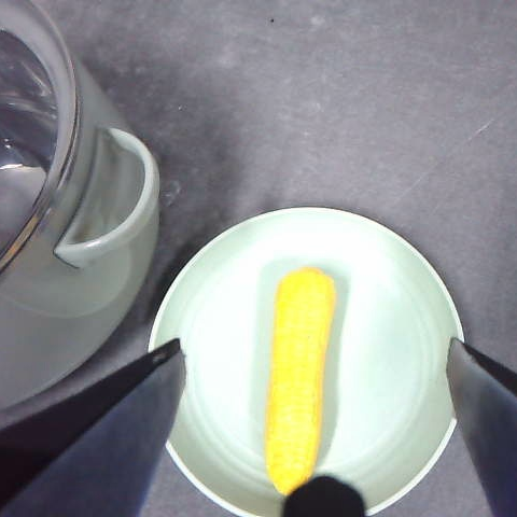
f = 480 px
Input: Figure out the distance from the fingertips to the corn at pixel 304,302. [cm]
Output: About 17 cm.
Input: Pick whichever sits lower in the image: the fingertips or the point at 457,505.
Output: In the image, the point at 457,505 appears lower than the fingertips.
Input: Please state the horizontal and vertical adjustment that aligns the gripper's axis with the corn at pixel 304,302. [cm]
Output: Aligning the claw with the corn at pixel 304,302 in the tool frame takes 1 cm left and 6 cm down.
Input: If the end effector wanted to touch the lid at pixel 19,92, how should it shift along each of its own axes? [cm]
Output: Estimate: 20 cm left, 6 cm up and 23 cm forward.
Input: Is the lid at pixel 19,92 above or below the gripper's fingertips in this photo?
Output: The lid at pixel 19,92 appears above the gripper's fingertips in the photo.
